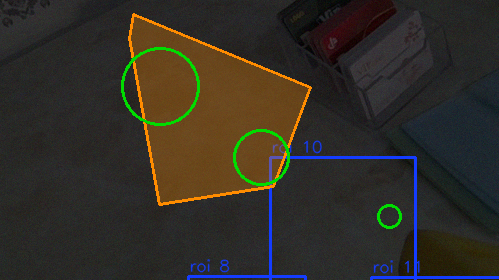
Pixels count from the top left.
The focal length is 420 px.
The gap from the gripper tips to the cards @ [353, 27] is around 31.5 cm.
